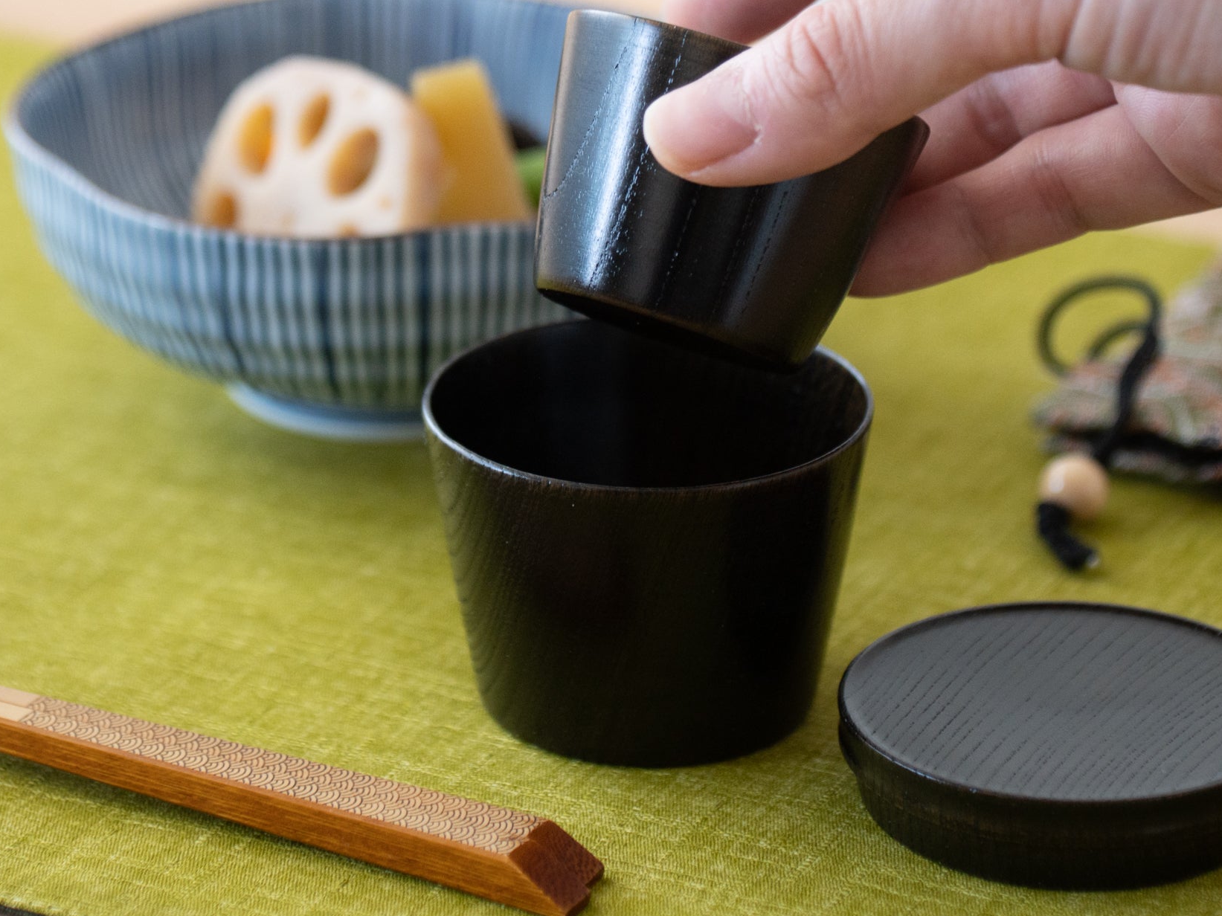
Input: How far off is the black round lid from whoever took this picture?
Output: 18.2 inches or so.
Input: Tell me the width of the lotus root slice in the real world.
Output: Looks like 1.8 inches.
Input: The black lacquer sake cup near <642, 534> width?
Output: That'd be about 2.9 inches.
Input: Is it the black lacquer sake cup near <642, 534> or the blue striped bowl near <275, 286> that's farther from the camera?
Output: Farther: the blue striped bowl
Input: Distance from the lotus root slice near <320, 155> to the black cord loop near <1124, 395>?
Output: Roughly 6.4 inches in a straight line.
